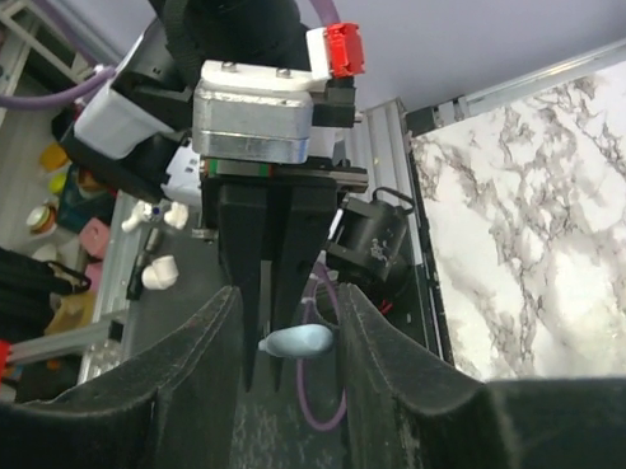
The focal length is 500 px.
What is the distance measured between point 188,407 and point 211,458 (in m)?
0.019

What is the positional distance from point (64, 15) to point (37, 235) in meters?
1.984

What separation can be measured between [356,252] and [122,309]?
0.506 m

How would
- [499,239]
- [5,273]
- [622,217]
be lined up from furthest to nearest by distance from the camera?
[5,273], [499,239], [622,217]

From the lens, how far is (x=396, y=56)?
2.247 feet

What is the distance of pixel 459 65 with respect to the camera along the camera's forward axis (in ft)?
2.288

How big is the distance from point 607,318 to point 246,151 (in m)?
0.460

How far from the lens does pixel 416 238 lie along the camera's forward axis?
63.3 cm

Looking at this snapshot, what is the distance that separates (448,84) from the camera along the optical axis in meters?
0.728

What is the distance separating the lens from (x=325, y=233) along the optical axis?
237mm

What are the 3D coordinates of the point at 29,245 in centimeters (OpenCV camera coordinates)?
(-133.2, 5.4, 232.2)

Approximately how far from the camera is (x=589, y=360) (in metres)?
0.483

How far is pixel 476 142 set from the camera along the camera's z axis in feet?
2.159

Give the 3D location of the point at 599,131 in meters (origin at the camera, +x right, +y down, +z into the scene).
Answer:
(0.338, -0.121, 0.582)

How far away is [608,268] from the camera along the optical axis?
511mm

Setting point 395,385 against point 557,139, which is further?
point 557,139

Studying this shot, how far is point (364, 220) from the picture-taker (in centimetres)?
50.9

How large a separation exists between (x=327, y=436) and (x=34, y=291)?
1.431 m

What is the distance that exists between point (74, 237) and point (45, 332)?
623 millimetres

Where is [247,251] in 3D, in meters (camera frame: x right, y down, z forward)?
(-0.031, 0.008, 0.238)

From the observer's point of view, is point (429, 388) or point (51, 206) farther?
point (51, 206)

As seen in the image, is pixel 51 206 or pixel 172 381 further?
pixel 51 206

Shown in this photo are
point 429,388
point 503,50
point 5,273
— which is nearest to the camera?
point 429,388
